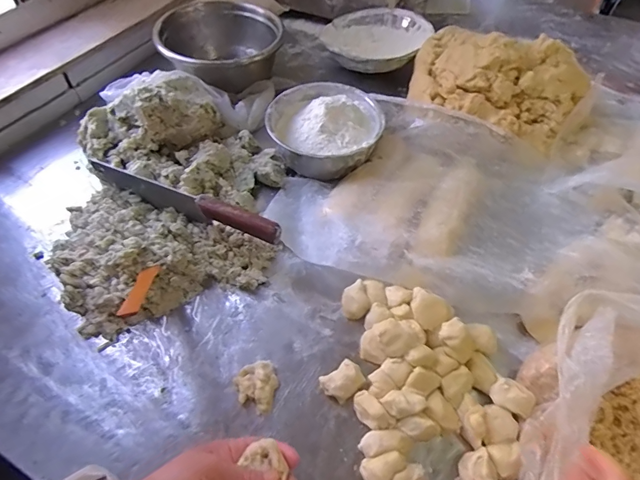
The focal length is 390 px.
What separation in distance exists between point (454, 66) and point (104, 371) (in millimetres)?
715

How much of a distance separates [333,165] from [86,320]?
0.413 metres

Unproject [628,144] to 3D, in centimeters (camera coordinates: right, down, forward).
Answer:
(53.3, -16.5, 68.1)

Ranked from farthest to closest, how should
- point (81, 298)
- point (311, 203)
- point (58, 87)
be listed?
point (58, 87) → point (311, 203) → point (81, 298)

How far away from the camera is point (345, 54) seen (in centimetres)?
77.6

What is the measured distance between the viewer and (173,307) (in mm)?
541

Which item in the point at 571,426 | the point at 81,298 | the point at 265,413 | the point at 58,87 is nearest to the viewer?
the point at 571,426

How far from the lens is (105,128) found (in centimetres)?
65.5

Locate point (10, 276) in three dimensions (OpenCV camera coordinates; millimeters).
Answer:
(-442, 53, 562)

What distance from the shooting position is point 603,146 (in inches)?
27.19

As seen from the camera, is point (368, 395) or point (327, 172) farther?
point (327, 172)

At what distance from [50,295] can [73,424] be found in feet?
0.630

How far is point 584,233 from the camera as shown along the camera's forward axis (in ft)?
1.945

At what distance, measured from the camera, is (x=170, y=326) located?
531mm

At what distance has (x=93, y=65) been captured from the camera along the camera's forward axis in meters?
0.796

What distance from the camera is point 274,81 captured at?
793 mm

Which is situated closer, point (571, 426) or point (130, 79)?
point (571, 426)

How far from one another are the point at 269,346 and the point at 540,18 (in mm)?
1079

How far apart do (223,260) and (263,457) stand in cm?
28.4

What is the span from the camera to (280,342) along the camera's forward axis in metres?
0.514

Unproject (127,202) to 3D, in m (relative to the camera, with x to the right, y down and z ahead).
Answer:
(-0.290, -0.057, 0.592)

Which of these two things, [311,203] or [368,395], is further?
[311,203]

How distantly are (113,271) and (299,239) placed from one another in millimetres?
261
